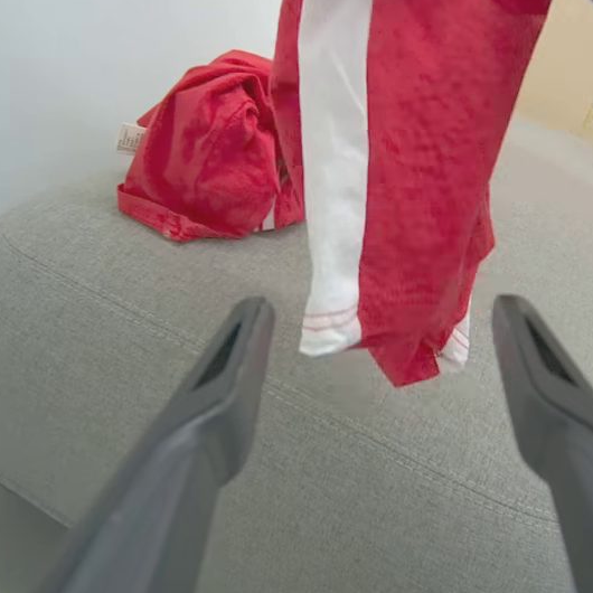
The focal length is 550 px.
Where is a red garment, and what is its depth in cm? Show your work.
Location: (201, 188)
Edge pixels: (181, 79), (218, 236)
Span in the image = sqrt((218 - 181)^2 + (236 - 79)^2) = 161 px
Actual span: about 11.8 cm
Depth = focal length * actual span / span in the image = 550 * 11.8 / 161 = 40.3 cm
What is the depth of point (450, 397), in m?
0.37
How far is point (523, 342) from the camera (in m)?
0.09
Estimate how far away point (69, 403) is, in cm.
38.7
